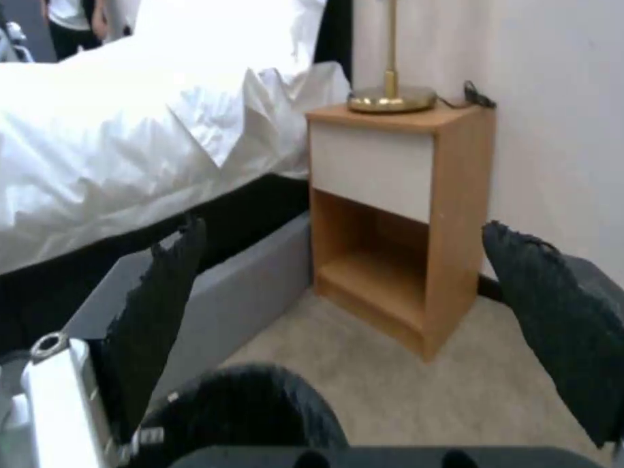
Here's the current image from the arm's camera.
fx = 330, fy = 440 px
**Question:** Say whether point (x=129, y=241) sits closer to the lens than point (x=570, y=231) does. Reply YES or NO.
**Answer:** YES

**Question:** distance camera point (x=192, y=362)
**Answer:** around 81.2cm

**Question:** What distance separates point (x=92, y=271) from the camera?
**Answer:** around 67.2cm

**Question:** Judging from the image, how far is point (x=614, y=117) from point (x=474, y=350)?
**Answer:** around 50.1cm

